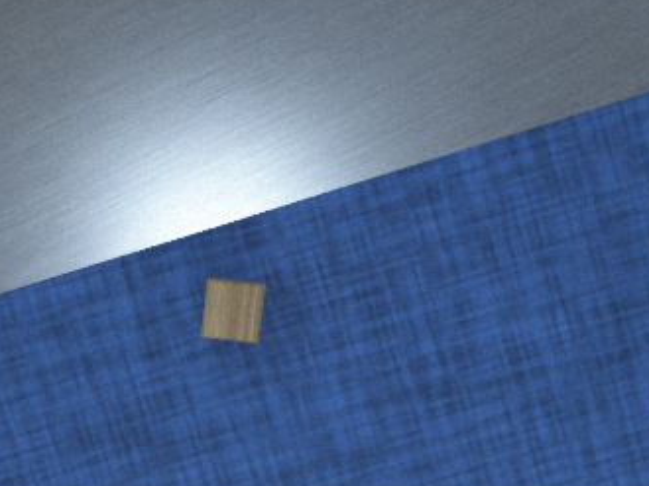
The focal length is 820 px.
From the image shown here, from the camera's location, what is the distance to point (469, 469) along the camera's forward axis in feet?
1.483

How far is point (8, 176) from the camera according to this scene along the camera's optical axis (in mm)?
420

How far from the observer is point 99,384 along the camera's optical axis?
0.426m

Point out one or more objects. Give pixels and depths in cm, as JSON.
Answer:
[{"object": "cube", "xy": [233, 309], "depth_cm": 40.6}]

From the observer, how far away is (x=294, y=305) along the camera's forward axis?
0.440m

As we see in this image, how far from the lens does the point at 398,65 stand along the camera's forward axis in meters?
0.447

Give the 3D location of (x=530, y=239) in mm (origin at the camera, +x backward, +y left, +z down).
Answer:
(-456, -108, -1)

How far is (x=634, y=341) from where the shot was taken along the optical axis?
46.3 cm

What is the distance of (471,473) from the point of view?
45.2 cm

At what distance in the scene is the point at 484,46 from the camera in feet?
1.486
